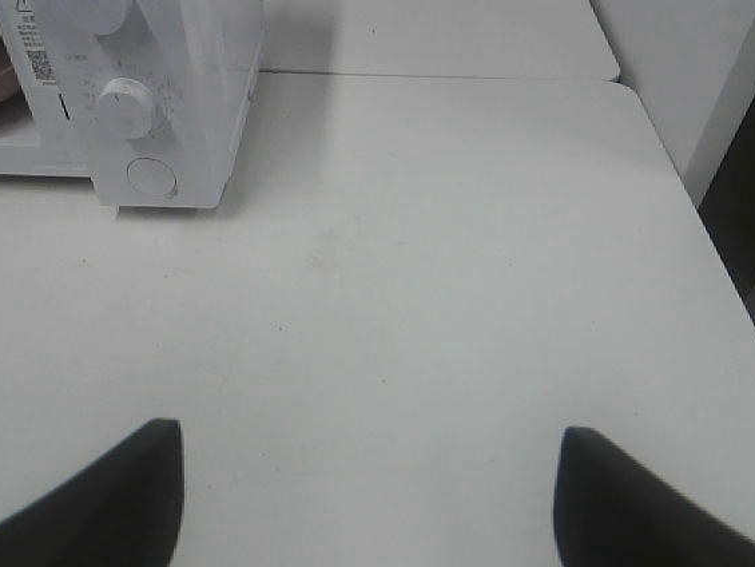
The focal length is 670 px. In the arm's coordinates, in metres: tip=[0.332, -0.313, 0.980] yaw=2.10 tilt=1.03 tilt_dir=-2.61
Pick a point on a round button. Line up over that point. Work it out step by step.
Round button: at (151, 178)
Going straight down, the gripper lands: below the image
Gap right in the image ≈ -0.163 m
Gap up in the image ≈ 0.335 m
Image right, in the arm's axes = (cos(yaw), sin(yaw)) = (cos(2.10), sin(2.10)) = (-0.505, 0.863)
Image up, in the arm's axes = (-sin(yaw), cos(yaw)) = (-0.863, -0.505)
Move = gap right × image right + gap up × image up = -0.163 × (-0.505, 0.863) + 0.335 × (-0.863, -0.505) = (-0.207, -0.310) m
New position = tip + move = (0.332, -0.313) + (-0.207, -0.310) = (0.125, -0.623) m
Distance to move = √((-0.207)² + (-0.310)²) = 0.373 m
Already lined up (within 0.02 m)? 0.373 ≥ 0.02, so no
